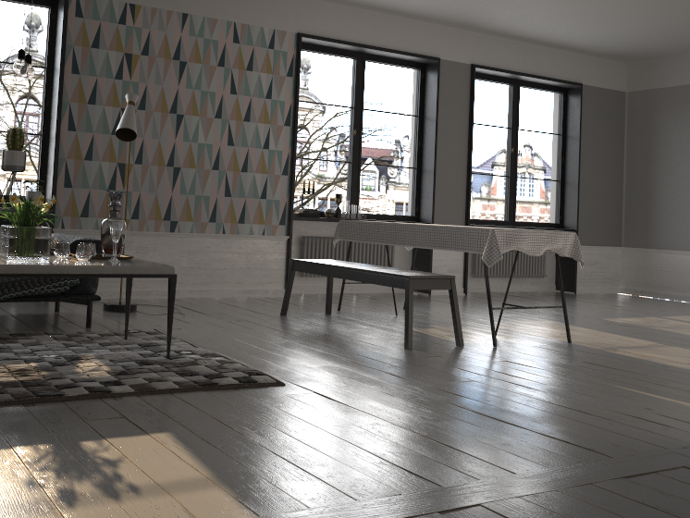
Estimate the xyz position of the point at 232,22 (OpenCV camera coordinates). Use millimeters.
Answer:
(-1070, -2248, 7586)

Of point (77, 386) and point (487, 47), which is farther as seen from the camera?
point (487, 47)

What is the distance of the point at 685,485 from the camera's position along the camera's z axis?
2799 mm

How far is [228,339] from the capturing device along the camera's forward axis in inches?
208

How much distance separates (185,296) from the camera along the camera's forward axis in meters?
7.51

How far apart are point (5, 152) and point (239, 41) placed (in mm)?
2410

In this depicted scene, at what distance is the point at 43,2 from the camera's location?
6.81 meters

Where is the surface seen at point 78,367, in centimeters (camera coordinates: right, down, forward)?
(-130, 53, 401)

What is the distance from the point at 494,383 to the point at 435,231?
1861 mm

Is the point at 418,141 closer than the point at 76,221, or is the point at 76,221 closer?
the point at 76,221

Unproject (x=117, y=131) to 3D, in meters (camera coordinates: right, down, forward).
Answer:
(-1.73, -0.96, 6.10)

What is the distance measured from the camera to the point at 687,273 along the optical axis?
397 inches

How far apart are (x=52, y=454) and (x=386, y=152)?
44642mm

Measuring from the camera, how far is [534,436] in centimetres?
331

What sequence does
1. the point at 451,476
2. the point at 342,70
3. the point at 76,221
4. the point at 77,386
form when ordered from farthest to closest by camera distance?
the point at 342,70
the point at 76,221
the point at 77,386
the point at 451,476

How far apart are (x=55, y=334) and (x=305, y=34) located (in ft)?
14.0

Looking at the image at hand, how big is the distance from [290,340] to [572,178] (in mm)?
6121

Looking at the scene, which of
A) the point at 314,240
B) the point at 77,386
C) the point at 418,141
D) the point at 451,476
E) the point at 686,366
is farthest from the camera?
the point at 418,141

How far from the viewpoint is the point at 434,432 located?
10.7 ft

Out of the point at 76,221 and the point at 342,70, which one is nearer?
the point at 76,221

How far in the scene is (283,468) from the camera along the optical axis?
107 inches

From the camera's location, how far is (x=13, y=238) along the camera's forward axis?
13.5 ft

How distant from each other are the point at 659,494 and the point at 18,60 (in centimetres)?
346
